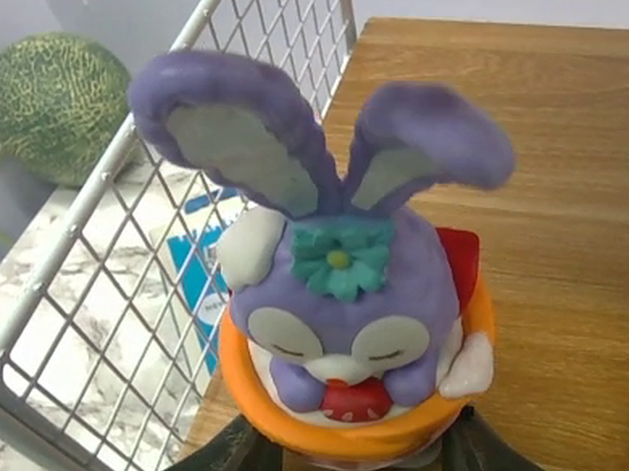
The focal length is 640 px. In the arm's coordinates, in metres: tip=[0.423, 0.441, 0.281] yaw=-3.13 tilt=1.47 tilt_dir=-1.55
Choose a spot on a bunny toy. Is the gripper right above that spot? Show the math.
Bunny toy: at (344, 286)
Where the gripper would land: (362, 413)
Offset right in the image: about 0.008 m (measured in the arm's xy plane; from this camera angle, the point appears left of the landing spot)
Offset up in the image: about -0.014 m (measured in the arm's xy plane; from this camera angle, the point appears above the landing spot)
Image right, in the arm's axes = (cos(yaw), sin(yaw)) = (cos(-3.13), sin(-3.13)) = (-1.000, -0.012)
Image up, in the arm's axes = (-sin(yaw), cos(yaw)) = (0.012, -1.000)
Move = offset right * image right + offset up * image up = 0.008 * (-1.000, -0.012) + (-0.014) * (0.012, -1.000) = (-0.008, 0.014) m
Target = tip + move = (0.423, 0.441) + (-0.008, 0.014) = (0.415, 0.455) m
Distance to move = sqrt((-0.008)^2 + 0.014^2) = 0.016 m
Lined up (within 0.02 m)? 0.016 < 0.02, so yes
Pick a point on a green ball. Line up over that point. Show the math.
Green ball: at (60, 104)
Where the gripper would land: (362, 413)
Offset right in the image: about -0.257 m
Offset up in the image: about 0.342 m
Image right, in the arm's axes = (cos(yaw), sin(yaw)) = (cos(-3.13), sin(-3.13)) = (-1.000, -0.012)
Image up, in the arm's axes = (-sin(yaw), cos(yaw)) = (0.012, -1.000)
Move = offset right * image right + offset up * image up = -0.257 * (-1.000, -0.012) + 0.342 * (0.012, -1.000) = (0.261, -0.339) m
Target = tip + move = (0.423, 0.441) + (0.261, -0.339) = (0.684, 0.102) m
Distance to move = sqrt(0.261^2 + (-0.339)^2) = 0.428 m
Lined up already (within 0.02 m)? 0.428 >= 0.02, so no
